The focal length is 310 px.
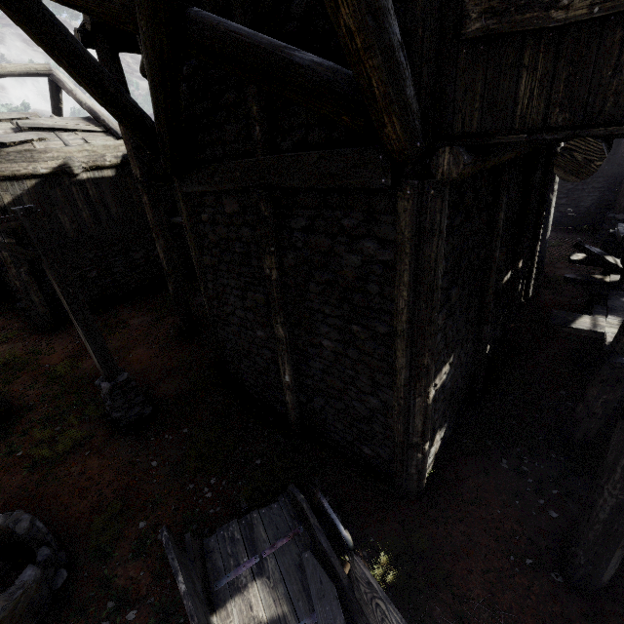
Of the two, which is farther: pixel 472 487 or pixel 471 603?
pixel 472 487

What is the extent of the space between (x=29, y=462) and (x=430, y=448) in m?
7.92

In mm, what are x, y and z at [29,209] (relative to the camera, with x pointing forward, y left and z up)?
(5121, 4633, 1688)

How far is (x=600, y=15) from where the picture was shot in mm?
2102

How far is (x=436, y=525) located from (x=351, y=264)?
4282mm

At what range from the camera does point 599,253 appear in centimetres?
688

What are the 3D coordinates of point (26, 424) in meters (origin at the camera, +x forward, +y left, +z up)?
(7.29, 6.66, -2.63)

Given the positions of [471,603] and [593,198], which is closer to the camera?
[471,603]

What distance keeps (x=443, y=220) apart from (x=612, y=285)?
5.48 metres

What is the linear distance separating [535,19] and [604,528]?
501 cm

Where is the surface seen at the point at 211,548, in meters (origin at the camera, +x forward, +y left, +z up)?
(4.32, 1.40, -3.27)

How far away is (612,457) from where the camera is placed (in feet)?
10.6

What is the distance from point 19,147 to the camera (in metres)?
9.99

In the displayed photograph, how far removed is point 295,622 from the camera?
3.48 meters

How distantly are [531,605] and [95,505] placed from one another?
22.6ft

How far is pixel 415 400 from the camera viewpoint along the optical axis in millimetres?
4340

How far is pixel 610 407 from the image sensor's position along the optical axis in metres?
4.99

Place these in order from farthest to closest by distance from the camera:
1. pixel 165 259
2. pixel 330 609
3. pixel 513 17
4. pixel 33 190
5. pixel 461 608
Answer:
pixel 33 190 > pixel 165 259 > pixel 461 608 > pixel 330 609 > pixel 513 17

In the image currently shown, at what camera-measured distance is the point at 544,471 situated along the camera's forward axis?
538 cm

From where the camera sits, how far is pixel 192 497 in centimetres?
566

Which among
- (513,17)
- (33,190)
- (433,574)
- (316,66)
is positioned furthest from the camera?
(33,190)

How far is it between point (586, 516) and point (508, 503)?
1.53 m
